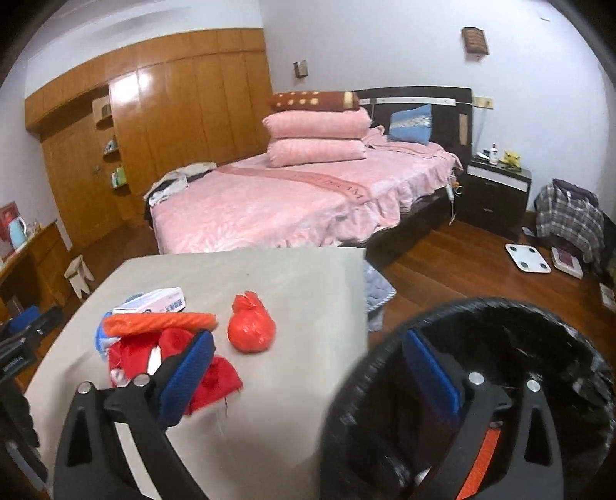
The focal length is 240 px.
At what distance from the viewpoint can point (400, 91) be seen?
158.0 centimetres

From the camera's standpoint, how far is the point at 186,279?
1.274 feet

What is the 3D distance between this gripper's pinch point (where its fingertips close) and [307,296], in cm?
18.7

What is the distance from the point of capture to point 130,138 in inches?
77.54

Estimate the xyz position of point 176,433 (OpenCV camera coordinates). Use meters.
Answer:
(-0.130, 0.169, 0.161)

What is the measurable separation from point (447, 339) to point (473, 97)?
198.9cm

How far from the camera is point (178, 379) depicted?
7.1 centimetres

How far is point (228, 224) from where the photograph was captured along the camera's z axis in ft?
2.27

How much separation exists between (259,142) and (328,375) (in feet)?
11.85

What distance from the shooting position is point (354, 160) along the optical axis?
1.27 m

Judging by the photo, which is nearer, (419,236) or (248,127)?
(419,236)

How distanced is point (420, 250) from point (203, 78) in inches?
128.90

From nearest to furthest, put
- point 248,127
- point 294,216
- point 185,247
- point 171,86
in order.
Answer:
point 185,247, point 294,216, point 171,86, point 248,127

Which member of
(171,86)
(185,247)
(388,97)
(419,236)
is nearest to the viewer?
(185,247)

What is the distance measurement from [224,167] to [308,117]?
96.5 cm

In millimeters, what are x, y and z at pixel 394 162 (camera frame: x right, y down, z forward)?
(496, -577, 1204)

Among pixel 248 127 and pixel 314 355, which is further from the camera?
pixel 248 127

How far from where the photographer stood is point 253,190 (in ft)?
3.20

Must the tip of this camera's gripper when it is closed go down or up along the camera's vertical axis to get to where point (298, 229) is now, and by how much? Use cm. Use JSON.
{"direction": "up", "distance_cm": 13.8}

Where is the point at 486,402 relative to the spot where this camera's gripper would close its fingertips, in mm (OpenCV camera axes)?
(52, 6, -83)

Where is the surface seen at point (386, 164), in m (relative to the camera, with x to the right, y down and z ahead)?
(0.432, -0.546, 1.176)

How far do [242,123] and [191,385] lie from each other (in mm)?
3582

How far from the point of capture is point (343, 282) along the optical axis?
333 millimetres

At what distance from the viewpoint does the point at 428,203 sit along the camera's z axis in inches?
45.82

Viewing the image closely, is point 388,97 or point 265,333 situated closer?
point 265,333

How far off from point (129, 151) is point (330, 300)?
3145 millimetres

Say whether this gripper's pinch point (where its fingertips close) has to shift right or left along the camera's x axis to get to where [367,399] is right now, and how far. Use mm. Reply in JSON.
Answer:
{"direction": "right", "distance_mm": 49}
